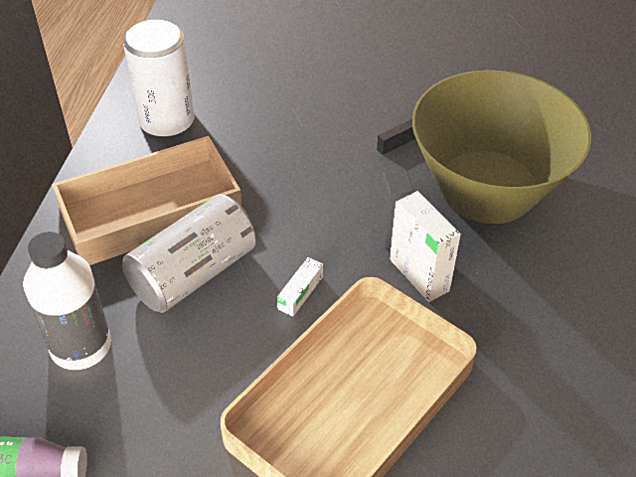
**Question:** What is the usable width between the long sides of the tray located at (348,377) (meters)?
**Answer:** 0.127

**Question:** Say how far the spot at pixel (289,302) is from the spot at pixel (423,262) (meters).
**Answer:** 0.134

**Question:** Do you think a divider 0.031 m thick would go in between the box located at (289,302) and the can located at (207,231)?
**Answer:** Yes.

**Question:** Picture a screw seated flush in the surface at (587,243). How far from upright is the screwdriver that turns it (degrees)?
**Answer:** 0

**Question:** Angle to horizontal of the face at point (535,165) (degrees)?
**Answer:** 67

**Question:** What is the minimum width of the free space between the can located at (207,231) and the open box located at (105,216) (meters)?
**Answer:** 0.006

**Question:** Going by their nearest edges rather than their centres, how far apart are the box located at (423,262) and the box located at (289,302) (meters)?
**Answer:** 0.073

